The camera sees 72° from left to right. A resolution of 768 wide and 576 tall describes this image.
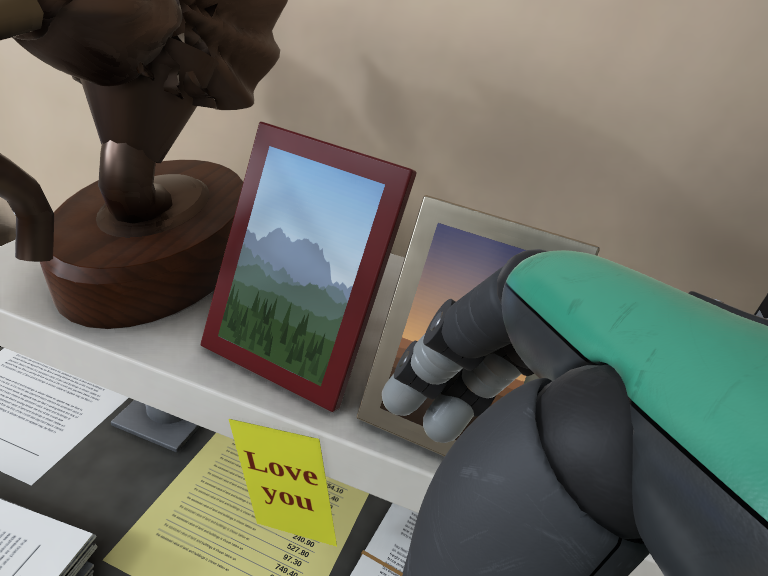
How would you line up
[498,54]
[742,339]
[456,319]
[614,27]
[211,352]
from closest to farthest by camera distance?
[742,339] < [456,319] < [211,352] < [614,27] < [498,54]

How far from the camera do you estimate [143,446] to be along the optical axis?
661 millimetres

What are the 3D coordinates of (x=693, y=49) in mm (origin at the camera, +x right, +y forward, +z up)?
(297, 506, 229)

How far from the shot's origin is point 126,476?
24.54 inches

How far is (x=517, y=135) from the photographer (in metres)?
0.598

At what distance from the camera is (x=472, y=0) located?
1.796 feet

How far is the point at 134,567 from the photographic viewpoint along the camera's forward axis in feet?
1.770

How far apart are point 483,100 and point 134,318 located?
16.73 inches

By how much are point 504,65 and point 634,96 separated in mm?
137

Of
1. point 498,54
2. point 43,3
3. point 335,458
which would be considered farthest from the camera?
point 498,54

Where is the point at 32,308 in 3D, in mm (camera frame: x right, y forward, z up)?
(-289, 435, -17)

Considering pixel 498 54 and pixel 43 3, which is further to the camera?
pixel 498 54

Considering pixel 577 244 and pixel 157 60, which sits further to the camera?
pixel 157 60

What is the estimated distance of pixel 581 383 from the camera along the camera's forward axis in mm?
94

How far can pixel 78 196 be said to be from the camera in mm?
489

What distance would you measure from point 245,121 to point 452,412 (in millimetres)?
583

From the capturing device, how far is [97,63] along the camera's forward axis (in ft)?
1.145

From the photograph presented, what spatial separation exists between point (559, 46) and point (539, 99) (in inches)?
2.14

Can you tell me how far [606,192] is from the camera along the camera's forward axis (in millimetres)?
596

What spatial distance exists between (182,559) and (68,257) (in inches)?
13.47

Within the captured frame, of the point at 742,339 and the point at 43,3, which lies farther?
the point at 43,3

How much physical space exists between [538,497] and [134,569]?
0.586 metres

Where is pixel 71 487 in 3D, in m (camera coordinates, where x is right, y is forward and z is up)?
(-0.357, 0.602, -0.228)
